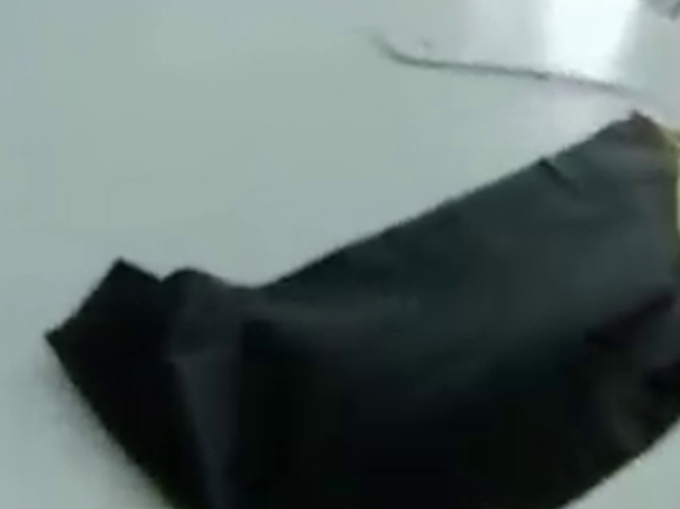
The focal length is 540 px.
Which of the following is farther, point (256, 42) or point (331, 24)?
point (331, 24)

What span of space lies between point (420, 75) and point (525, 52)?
0.460ft

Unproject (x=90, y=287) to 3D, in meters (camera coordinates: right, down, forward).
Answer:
(-0.082, 0.010, 0.167)

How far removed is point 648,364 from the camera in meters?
0.17

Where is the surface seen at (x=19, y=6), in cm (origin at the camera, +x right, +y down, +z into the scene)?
(-27.8, -23.9, 39.9)

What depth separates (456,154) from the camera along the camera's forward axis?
0.861 ft

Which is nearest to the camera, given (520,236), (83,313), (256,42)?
(83,313)

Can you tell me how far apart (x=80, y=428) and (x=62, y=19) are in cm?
37.0

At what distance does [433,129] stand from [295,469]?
0.668ft

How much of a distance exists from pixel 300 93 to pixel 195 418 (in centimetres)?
21.1

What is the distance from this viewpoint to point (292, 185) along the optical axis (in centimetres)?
22.3

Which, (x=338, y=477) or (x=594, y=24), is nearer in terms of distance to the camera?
(x=338, y=477)

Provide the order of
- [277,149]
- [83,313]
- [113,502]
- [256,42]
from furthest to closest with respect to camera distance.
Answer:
[256,42] → [277,149] → [83,313] → [113,502]

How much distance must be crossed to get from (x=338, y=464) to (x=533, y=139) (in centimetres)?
23.1

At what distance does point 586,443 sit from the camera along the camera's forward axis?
0.481ft

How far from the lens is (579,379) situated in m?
0.16

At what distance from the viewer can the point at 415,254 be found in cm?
19.8

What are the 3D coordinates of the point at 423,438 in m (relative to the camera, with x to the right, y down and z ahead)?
(0.023, 0.047, 0.136)

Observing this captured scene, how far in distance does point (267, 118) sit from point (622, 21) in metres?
0.63

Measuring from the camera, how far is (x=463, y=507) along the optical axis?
0.13 metres

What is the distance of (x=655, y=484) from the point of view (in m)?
0.14

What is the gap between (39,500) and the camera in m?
0.11

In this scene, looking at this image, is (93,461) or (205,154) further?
(205,154)
